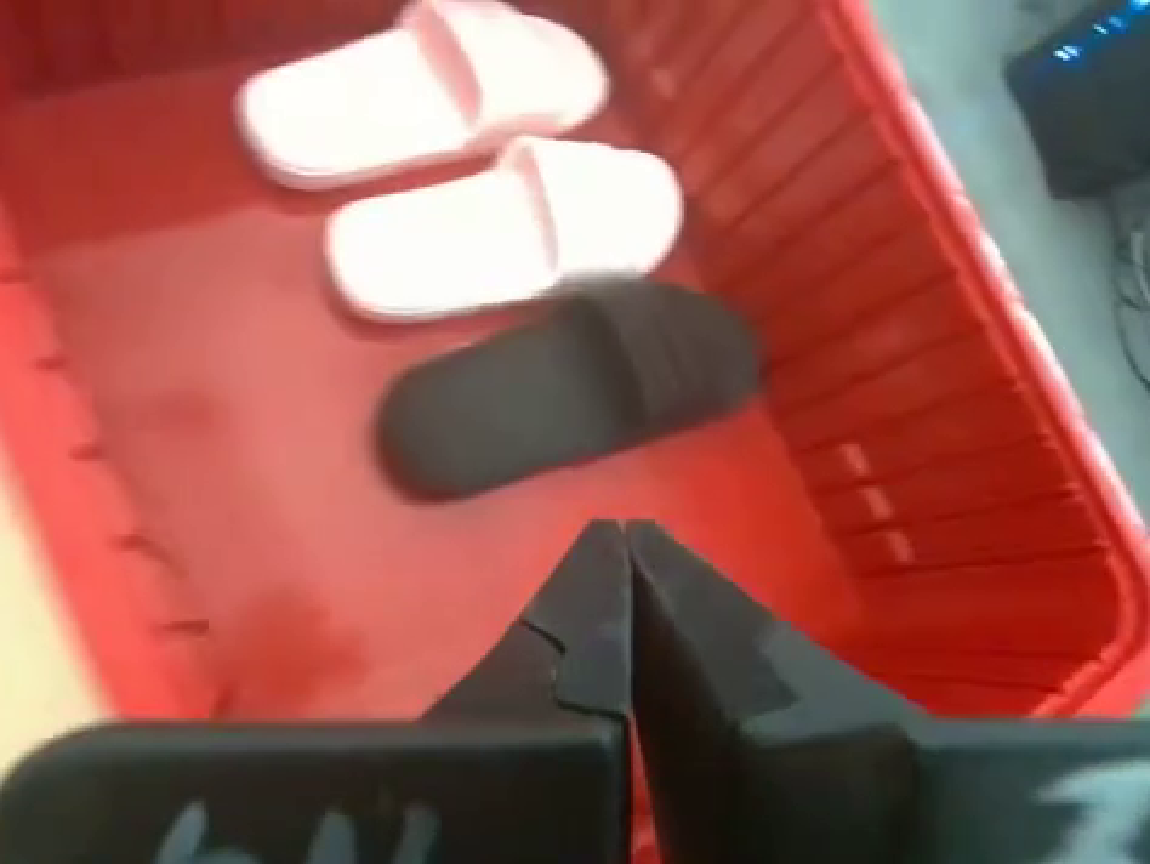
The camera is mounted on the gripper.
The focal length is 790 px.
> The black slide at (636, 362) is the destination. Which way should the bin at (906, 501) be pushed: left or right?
Left.
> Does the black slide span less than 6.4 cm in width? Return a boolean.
False
